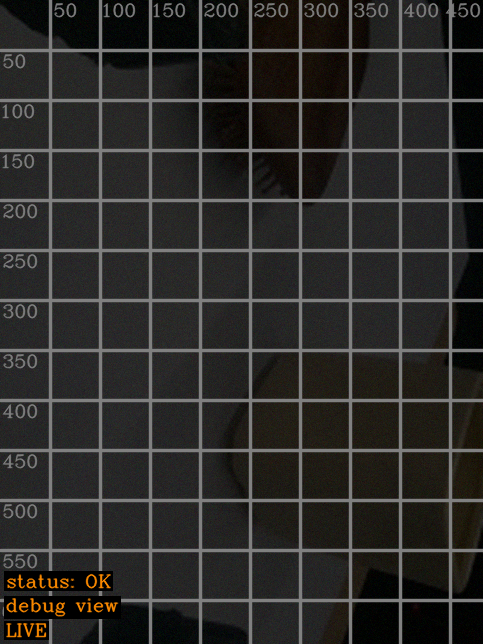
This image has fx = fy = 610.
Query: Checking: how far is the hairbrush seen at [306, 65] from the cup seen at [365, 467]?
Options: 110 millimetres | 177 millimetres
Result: 177 millimetres
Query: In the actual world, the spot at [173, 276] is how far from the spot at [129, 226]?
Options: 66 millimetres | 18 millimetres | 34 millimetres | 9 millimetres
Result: 34 millimetres
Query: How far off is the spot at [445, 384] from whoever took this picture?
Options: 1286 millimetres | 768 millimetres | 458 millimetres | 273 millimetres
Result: 273 millimetres
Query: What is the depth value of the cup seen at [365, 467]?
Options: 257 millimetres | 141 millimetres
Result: 257 millimetres
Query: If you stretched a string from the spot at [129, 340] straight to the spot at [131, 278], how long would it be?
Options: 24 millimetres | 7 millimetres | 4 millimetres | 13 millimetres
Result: 24 millimetres
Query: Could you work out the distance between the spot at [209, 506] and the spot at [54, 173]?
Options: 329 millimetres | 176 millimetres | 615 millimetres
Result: 176 millimetres
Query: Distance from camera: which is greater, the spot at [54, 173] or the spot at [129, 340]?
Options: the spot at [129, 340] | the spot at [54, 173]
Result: the spot at [129, 340]
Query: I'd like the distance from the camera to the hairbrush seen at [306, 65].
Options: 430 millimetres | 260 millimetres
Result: 260 millimetres
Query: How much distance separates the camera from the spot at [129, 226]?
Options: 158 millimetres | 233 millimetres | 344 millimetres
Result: 233 millimetres
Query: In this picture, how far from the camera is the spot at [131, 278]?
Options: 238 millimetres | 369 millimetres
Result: 238 millimetres
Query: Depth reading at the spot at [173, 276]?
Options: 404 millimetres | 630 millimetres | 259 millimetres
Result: 259 millimetres
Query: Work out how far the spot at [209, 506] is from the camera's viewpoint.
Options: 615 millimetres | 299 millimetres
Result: 299 millimetres
